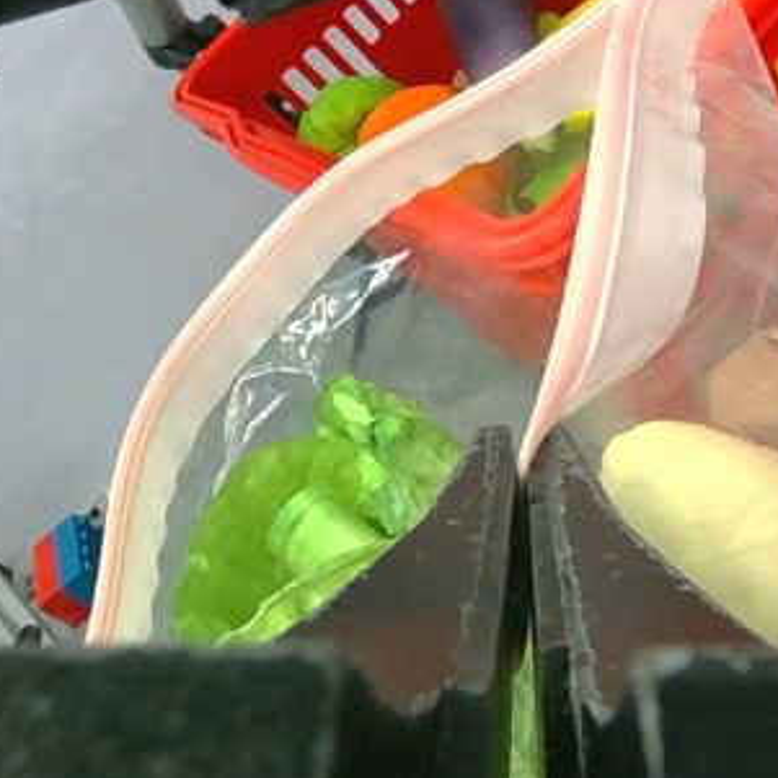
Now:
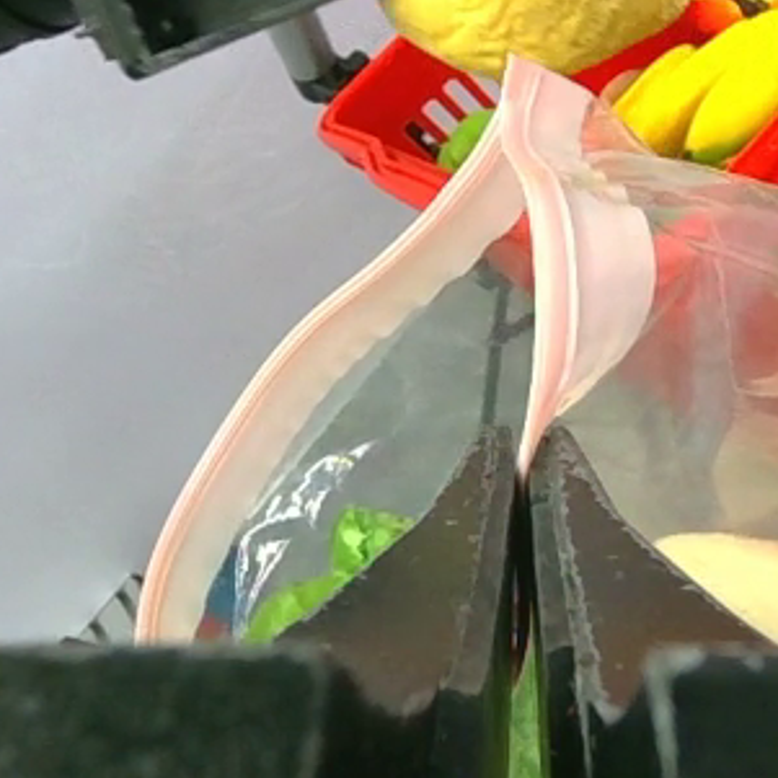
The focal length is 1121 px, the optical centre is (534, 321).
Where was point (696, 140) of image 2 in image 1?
hidden
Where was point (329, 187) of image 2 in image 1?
[179, 157]
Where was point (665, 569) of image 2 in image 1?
on the gripper
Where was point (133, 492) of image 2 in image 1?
out of view
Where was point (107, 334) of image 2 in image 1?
out of view
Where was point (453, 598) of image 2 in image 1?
on the gripper
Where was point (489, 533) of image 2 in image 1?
on the gripper
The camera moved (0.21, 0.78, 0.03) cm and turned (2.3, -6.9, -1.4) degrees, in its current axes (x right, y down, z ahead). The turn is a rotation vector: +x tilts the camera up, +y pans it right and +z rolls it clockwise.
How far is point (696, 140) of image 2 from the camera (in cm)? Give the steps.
Match in image 1: hidden, so can't triangulate
Depth ≈ 47.3 cm
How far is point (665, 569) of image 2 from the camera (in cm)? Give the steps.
Match in image 1: it moves with the camera, so can't triangulate
Depth ≈ 9.6 cm
